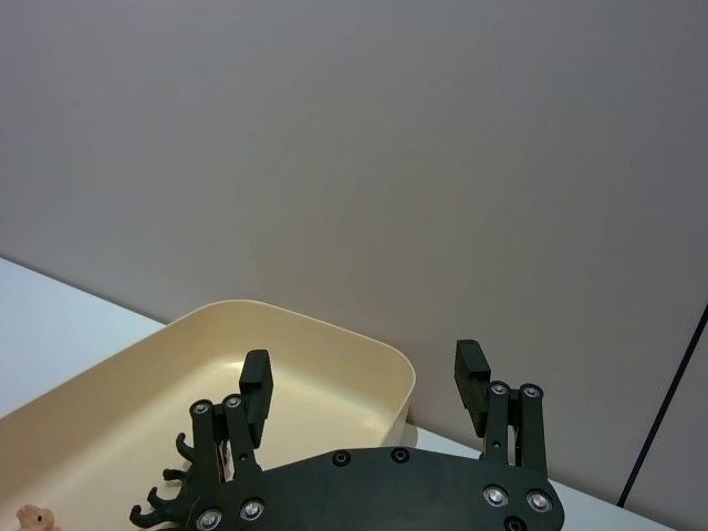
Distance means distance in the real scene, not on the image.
d(the spot at <647, 384>, the spot at <107, 113>) - 58.8cm.
the spot at <76, 225> to the spot at <132, 386> dist - 28.7cm.
nearer of the spot at <135, 412> and the spot at <647, 384> - The spot at <647, 384>.
farther of the spot at <535, 301> and the spot at <76, 225> - The spot at <76, 225>.
the spot at <135, 412> ↔ the spot at <535, 301> distance - 37.8cm.
the spot at <107, 113> depth from viewpoint - 47.9cm.
